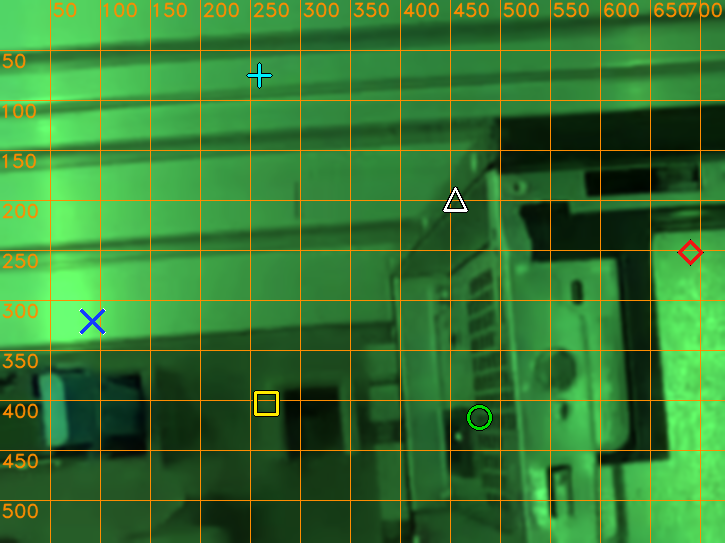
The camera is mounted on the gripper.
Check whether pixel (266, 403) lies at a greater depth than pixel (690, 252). Yes
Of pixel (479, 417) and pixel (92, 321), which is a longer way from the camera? The farther one is pixel (92, 321).
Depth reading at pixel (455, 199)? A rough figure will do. Estimated at 10 inches.
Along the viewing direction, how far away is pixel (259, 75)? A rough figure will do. 16 inches.
